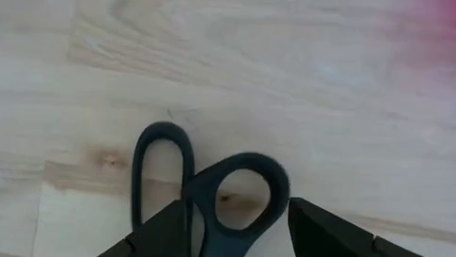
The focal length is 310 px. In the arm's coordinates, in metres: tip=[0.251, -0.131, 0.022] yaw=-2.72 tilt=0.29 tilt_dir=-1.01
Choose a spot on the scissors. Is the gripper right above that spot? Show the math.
Scissors: at (227, 244)
Going straight down, the gripper lands at: (232, 191)
Error right in the image ≈ -0.002 m
Error up in the image ≈ -0.022 m
Image right, in the arm's axes = (cos(yaw), sin(yaw)) = (cos(-2.72), sin(-2.72)) = (-0.912, -0.409)
Image up, in the arm's axes = (-sin(yaw), cos(yaw)) = (0.409, -0.912)
Move = error right × image right + error up × image up = -0.002 × (-0.912, -0.409) + (-0.022) × (0.409, -0.912) = (-0.007, 0.021) m
Goal = tip + move = (0.251, -0.131) + (-0.007, 0.021) = (0.244, -0.110) m
Distance to move = √((-0.007)² + 0.021²) = 0.022 m
Lined up (within 0.02 m)? 0.022 ≥ 0.02, so no
